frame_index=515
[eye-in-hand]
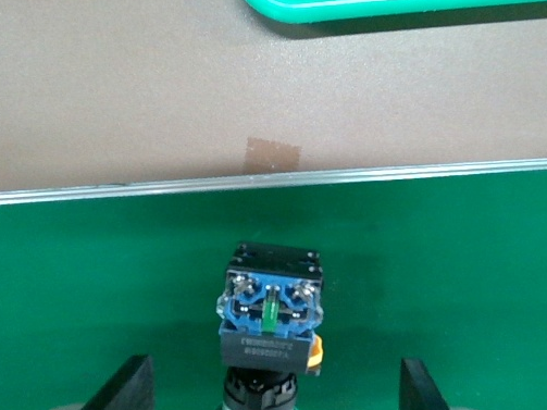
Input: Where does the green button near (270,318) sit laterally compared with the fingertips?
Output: Roughly 0.001 m to the left.
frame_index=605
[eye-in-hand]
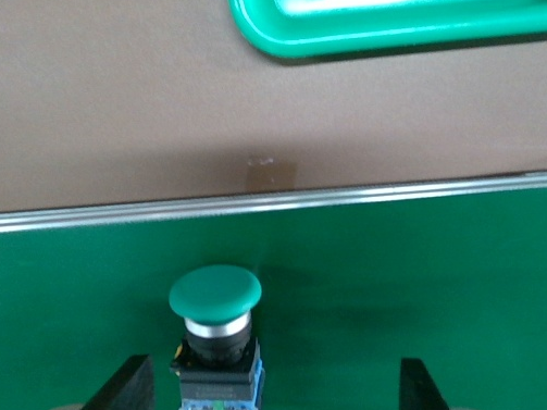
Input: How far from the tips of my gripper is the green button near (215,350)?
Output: That's about 0.028 m.
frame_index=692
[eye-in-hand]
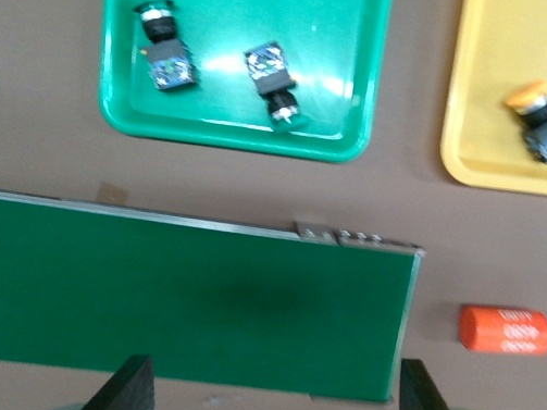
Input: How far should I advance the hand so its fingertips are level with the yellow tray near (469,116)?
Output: Roughly 0.277 m ahead of the tips.
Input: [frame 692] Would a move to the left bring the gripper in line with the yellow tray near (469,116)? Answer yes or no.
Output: no
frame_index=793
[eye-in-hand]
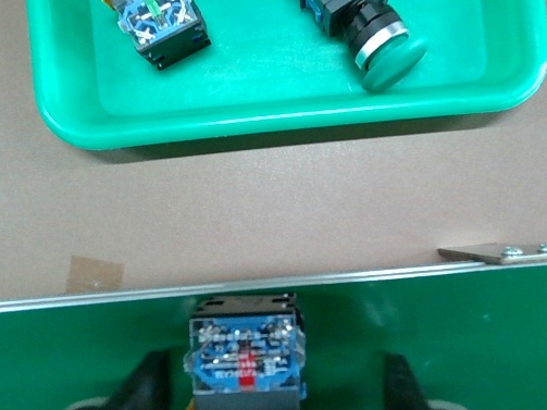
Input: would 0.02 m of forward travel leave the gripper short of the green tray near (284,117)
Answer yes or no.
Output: yes
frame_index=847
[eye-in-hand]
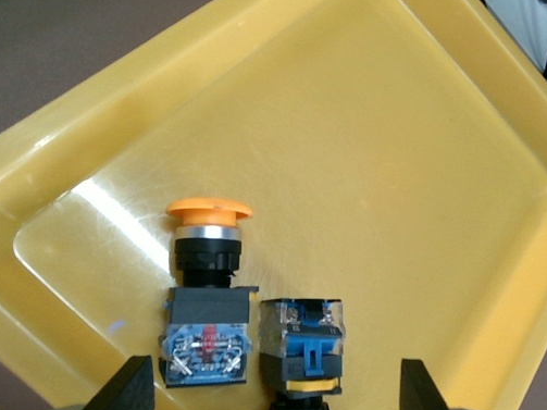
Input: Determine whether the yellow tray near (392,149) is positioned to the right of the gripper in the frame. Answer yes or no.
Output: yes
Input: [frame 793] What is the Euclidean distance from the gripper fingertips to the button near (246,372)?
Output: The fingertips are 0.042 m from the button near (246,372).
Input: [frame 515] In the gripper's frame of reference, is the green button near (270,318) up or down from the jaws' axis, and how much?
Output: Offset is 0.033 m up.
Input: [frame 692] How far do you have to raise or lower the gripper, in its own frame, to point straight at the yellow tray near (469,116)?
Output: A correction of 0.129 m up.
